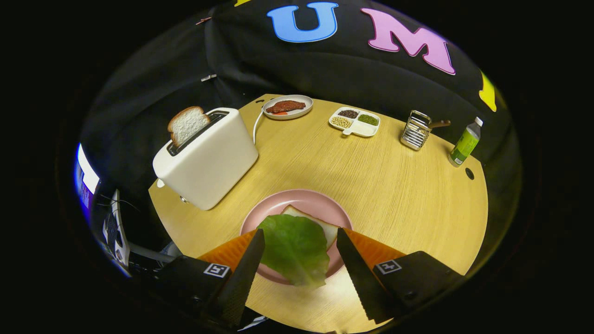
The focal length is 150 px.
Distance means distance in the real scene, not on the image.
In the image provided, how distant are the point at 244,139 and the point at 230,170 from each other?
8.5 cm

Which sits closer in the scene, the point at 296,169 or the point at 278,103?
the point at 296,169

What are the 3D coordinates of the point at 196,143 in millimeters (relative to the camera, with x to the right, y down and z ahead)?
(-181, -59, 212)

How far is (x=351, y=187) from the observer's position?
1.027ft

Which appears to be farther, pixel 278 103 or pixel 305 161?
pixel 278 103

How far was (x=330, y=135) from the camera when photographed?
428mm

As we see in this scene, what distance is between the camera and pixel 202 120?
0.26m

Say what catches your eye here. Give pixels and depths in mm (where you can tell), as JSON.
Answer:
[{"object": "white toaster", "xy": [209, 160], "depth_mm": 251}, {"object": "pink plate", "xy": [301, 200], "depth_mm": 289}, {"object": "metal rack", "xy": [416, 130], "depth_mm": 325}, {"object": "green bottle", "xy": [465, 144]}]

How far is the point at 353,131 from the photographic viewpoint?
0.41 metres

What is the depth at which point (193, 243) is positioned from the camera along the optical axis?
0.817 feet

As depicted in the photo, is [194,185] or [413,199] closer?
[194,185]

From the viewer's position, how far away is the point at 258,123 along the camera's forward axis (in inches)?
20.02

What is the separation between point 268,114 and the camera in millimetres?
499

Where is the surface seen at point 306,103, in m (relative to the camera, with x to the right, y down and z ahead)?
(0.020, -0.318, 0.549)

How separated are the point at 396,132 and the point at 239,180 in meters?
0.49

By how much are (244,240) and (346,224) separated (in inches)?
7.17

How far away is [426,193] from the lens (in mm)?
268

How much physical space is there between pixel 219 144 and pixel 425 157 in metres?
0.53
